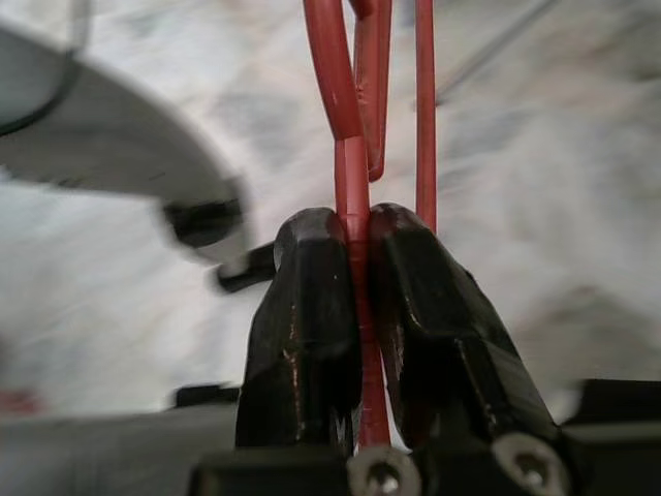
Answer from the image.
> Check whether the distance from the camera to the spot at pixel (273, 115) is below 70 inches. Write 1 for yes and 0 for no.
1
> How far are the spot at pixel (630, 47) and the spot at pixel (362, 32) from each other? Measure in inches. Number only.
43.2
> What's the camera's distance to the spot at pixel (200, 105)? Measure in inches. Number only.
39.7
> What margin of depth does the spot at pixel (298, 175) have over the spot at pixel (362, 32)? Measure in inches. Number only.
30.3
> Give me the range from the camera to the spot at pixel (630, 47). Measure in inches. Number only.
36.5
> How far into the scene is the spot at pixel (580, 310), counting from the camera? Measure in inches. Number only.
31.6
